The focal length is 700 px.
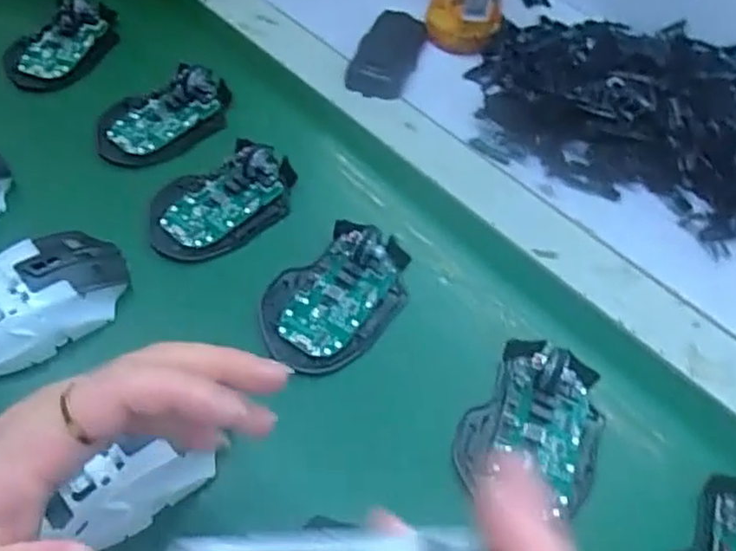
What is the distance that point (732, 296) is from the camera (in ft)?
1.694

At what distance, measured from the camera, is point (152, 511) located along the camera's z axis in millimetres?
366

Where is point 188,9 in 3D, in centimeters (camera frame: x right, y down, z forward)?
(-17.6, -26.1, 64.8)

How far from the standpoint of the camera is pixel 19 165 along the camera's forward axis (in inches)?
19.23

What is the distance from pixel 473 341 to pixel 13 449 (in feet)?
0.973

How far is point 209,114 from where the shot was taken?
549 millimetres

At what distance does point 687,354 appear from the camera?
48.3cm

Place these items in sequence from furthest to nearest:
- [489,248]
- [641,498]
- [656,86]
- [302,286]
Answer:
[656,86]
[489,248]
[302,286]
[641,498]

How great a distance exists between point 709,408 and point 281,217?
0.301m

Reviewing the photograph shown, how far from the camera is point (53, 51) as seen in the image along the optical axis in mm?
561

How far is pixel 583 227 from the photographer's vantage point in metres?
0.534

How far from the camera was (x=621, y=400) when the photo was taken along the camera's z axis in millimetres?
452

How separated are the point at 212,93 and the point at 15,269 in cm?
22.5

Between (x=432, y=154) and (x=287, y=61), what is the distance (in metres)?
0.163

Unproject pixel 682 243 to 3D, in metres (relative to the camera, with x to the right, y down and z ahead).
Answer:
(0.230, -0.025, 0.537)

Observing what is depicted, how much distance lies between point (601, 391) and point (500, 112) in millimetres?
249

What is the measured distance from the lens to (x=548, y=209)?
54.4 centimetres

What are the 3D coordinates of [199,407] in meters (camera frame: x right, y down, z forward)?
(-0.062, 0.048, 0.254)

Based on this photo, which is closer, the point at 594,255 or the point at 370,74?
the point at 594,255

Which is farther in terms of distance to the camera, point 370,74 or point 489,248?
point 370,74

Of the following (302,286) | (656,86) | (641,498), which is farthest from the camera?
(656,86)

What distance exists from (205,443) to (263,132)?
0.283m
